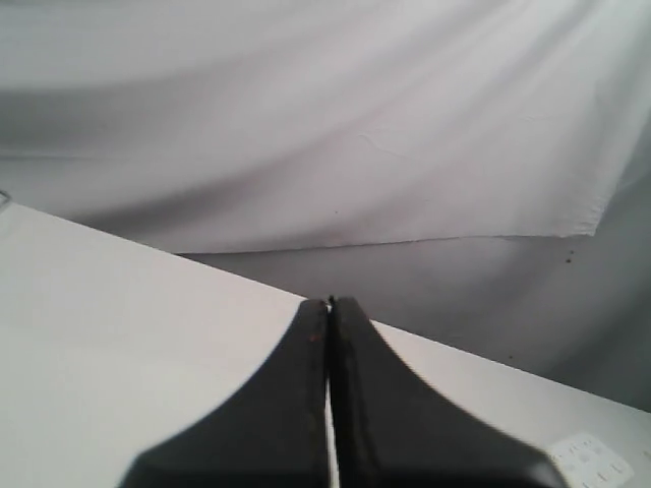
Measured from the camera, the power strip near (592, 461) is 61.1 centimetres away.
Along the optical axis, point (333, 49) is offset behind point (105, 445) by 58.5 centimetres.
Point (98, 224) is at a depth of 105.6 centimetres.
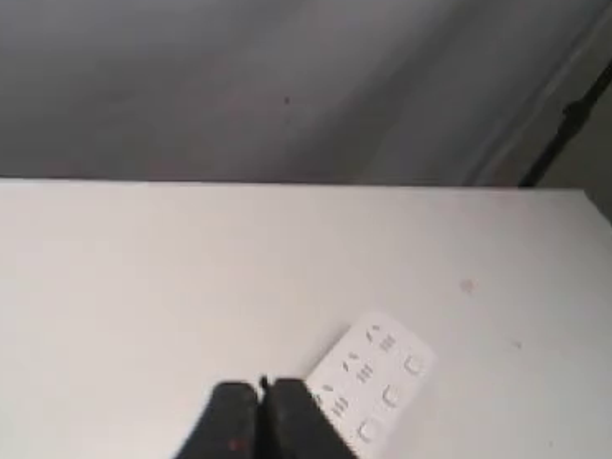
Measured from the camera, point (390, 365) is 66.9 centimetres away.
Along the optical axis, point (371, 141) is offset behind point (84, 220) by 71.0 centimetres.
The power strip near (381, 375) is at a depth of 65.6 centimetres.
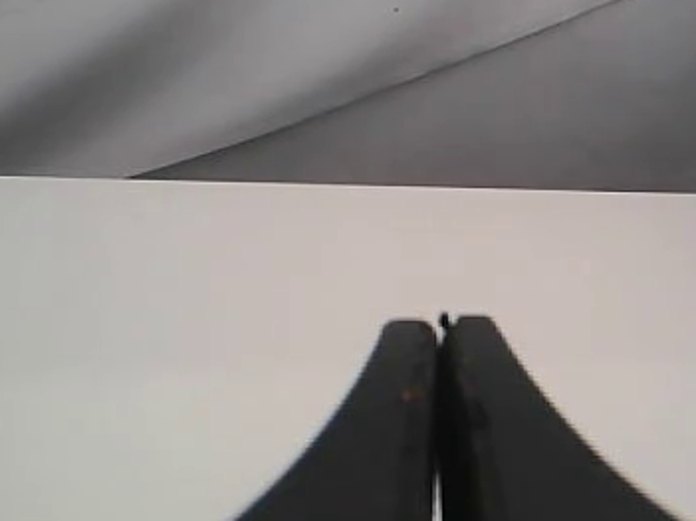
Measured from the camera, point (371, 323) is 59.2 centimetres away.
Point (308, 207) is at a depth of 73.5 centimetres.
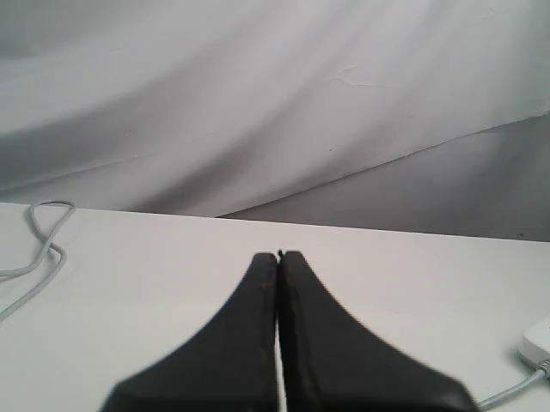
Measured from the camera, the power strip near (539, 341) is 46.6 centimetres away.
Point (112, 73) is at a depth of 99.5 centimetres.
